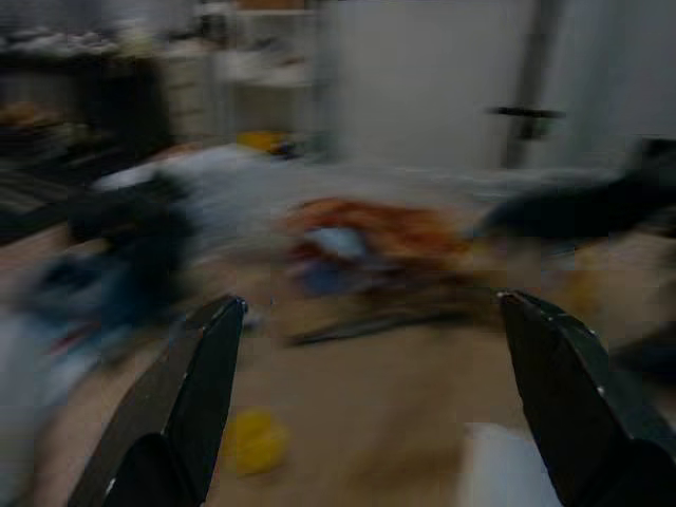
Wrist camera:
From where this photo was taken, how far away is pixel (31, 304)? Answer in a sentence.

The distance from the camera to pixel (31, 304) is 27.3 cm.

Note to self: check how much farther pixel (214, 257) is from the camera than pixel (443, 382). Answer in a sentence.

Relative to pixel (443, 382), pixel (214, 257) is further back by 12.4 cm.

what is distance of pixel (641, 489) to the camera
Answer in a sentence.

The image puts pixel (641, 489) at a depth of 6.3 cm.

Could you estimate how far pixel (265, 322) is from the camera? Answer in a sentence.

From where the picture was taken, pixel (265, 322) is about 31.6 cm away.

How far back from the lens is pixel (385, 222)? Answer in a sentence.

Seen from the camera, pixel (385, 222) lies at a depth of 33.4 cm.

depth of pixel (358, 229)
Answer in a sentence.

The camera sees pixel (358, 229) at a depth of 32.6 cm.

